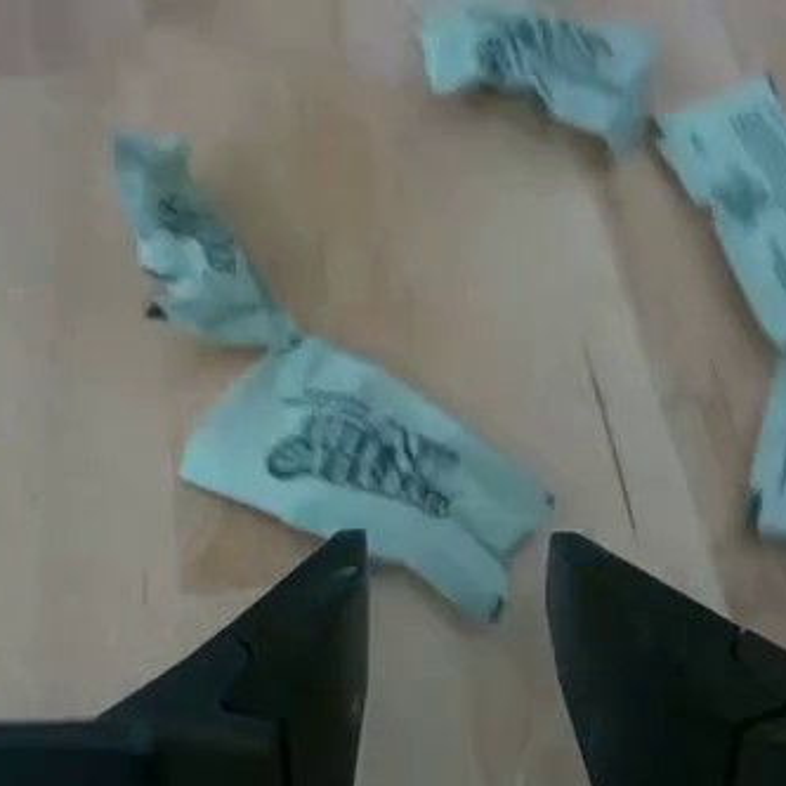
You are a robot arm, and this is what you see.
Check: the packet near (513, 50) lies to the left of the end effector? nope
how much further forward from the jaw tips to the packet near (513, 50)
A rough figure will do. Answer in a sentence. The forward distance from the fingertips along the gripper's pointing direction to the packet near (513, 50) is 8 cm.
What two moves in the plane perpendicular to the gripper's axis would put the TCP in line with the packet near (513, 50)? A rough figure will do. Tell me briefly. It's 2 cm right and 8 cm up.
